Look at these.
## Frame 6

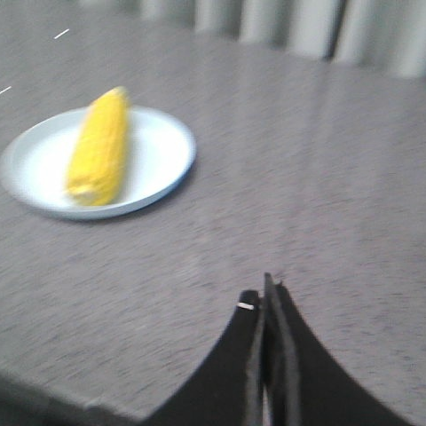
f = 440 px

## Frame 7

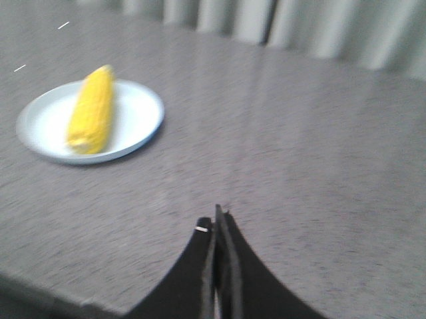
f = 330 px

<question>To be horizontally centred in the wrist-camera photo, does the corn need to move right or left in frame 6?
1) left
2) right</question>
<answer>2</answer>
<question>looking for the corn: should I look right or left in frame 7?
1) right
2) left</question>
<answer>2</answer>
